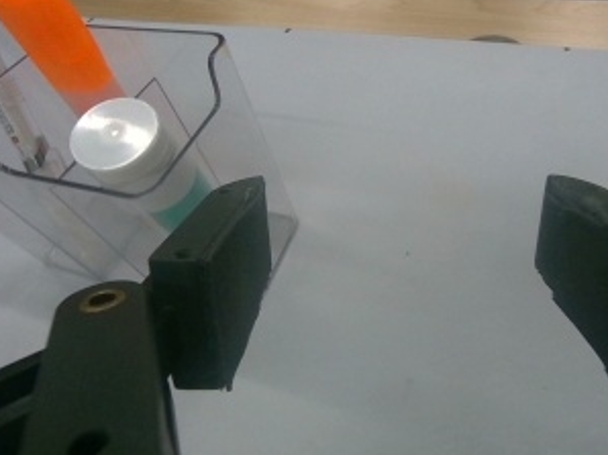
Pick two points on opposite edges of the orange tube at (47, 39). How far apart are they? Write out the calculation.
Physical span ≈ 2.2 cm
Edges: (29, 54), (78, 15)
Span in the image = √((78 − 29)² + (54 − 15)²) = 63 px
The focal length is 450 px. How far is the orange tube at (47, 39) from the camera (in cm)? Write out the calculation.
Distance from the camera = focal length × physical span / span in the image = 450 × 2.2 / 63 = 15.7 cm
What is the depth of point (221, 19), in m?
0.408
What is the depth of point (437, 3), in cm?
38.0
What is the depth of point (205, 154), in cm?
14.5
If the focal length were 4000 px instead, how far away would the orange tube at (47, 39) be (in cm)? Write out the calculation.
Distance from the camera = focal length × physical span / span in the image = 4000 × 2.2 / 63 = 139.7 cm
